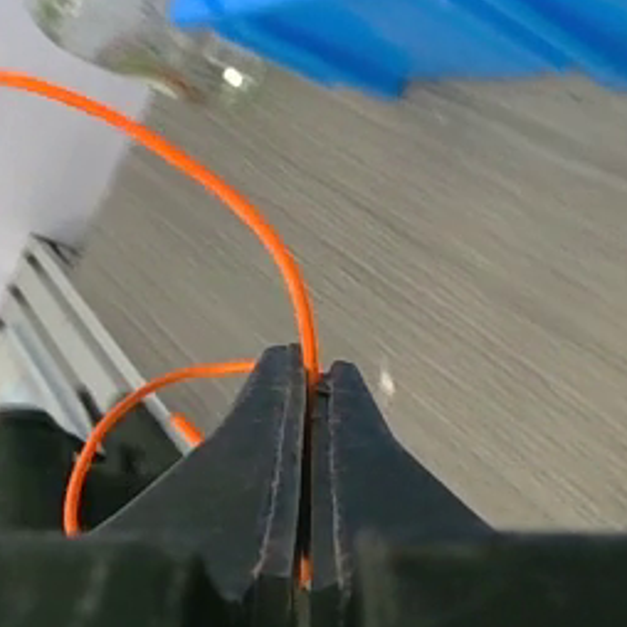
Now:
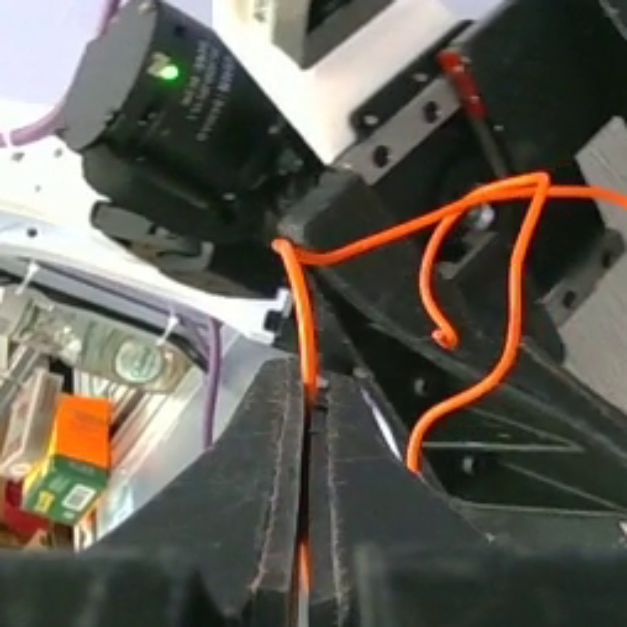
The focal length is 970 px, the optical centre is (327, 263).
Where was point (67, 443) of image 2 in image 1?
out of view
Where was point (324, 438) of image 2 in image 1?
on the gripper
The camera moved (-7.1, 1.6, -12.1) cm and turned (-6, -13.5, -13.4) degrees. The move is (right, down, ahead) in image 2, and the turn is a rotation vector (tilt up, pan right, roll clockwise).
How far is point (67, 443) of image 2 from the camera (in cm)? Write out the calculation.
In image 1: out of view, so can't triangulate
Depth by eye ≈ 105.8 cm
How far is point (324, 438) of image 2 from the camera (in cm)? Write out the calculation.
In image 1: it moves with the camera, so can't triangulate
Depth by eye ≈ 10.8 cm
